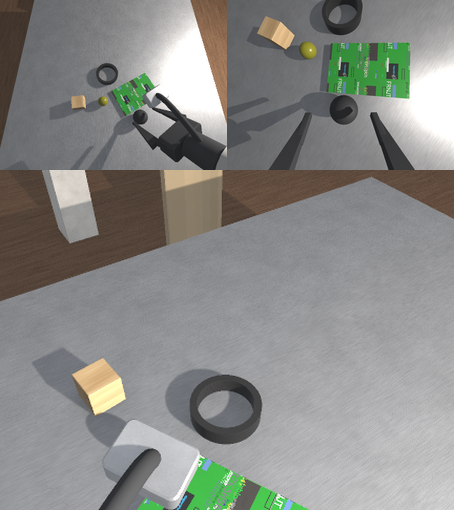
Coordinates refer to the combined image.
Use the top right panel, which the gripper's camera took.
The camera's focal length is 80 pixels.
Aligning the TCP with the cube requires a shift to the left.
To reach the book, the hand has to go right.
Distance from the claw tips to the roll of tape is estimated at 0.187 meters.
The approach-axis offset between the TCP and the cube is 0.145 meters.
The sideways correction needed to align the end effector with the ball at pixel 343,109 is 0.005 meters to the right.
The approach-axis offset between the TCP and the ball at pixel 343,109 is 0.017 meters.
